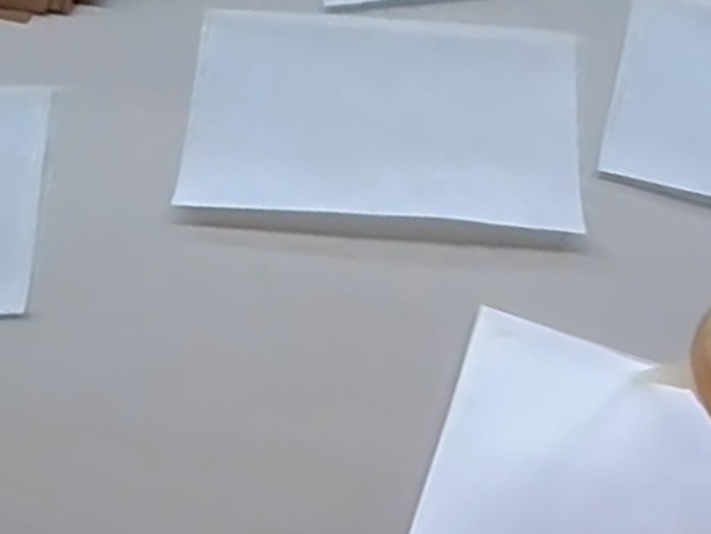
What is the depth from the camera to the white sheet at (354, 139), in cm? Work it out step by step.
Opposite edges: (188, 107), (577, 137)
Actual size across the view ≈ 18.2 cm
Apparent size = sqrt((577 - 188)^2 + (137 - 107)^2) = 390 px
Focal length ≈ 850 px
Distance = focal length * actual size / apparent size = 850 * 18.2 / 390 = 39.7 cm
